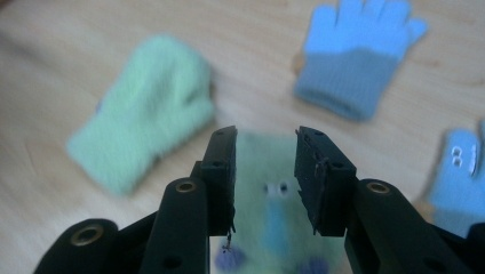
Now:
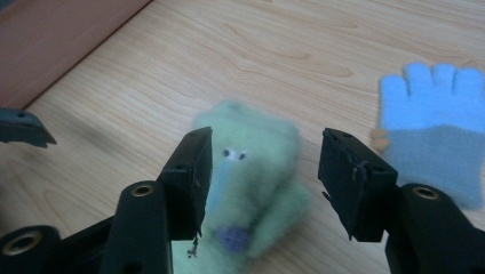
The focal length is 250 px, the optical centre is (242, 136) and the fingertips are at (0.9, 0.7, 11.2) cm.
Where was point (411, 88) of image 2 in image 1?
[339, 17]
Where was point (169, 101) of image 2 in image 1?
[107, 27]
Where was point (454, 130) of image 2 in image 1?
[368, 53]
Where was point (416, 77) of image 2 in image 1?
[347, 7]
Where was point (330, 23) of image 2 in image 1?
out of view
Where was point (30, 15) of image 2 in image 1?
out of view
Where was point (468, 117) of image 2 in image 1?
[385, 42]
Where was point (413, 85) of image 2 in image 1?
[342, 14]
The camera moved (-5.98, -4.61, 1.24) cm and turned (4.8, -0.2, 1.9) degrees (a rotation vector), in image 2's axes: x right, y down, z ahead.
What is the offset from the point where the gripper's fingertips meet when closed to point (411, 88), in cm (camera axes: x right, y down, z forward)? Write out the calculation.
Match in image 1: (339, 17)
Lens distortion: small
With the camera's turn undone = (339, 17) rotated by (-4.8, 0.2, -1.9) degrees = (333, 39)
Shift in x = 333 - 411 = -78 px
Pixels from centre = 333 - 242 = 91 px
Depth = (focal length × move right - pixels from centre × move ahead) / shift = (250 × (-5.98) - 91 × 1.24) / (-78) = (-1495 - 112.84) / (-78) = -1607.84 / (-78) = 20.6 cm
Right of the camera ≈ 14.1 cm
Down from the camera ≈ -4.0 cm
Offset = (right, down, depth) - fingertips = (14.1, -4.0, 20.6) - (0.9, 0.7, 11.2) = (13.2, -4.7, 9.4) cm
Would closing now pinch that exact spot? no
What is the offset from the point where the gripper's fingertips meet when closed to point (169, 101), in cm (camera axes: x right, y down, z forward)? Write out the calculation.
Match in image 1: (107, 27)
Lens distortion: small
With the camera's turn undone = (107, 27) rotated by (-4.8, 0.2, -1.9) degrees = (109, 56)
Shift in x = 109 - 169 = -60 px
Pixels from centre = 109 - 242 = -133 px
Depth = (focal length × move right - pixels from centre × move ahead) / shift = (250 × (-5.98) - (-133) × 1.24) / (-60) = (-1495 - (-164.92)) / (-60) = -1330.08 / (-60) = 22.2 cm
Right of the camera = (x - centre x) × depth / focal length = (169 - 242) × 22.2 / 250 = -6.5 cm
Down from the camera = (y - centre y) × depth / focal length = (101 - 136) × 22.2 / 250 = -3.1 cm
Offset = (right, down, depth) - fingertips = (-6.5, -3.1, 22.2) - (0.9, 0.7, 11.2) = (-7.4, -3.8, 11.0) cm
Would closing now pinch that exact spot? no
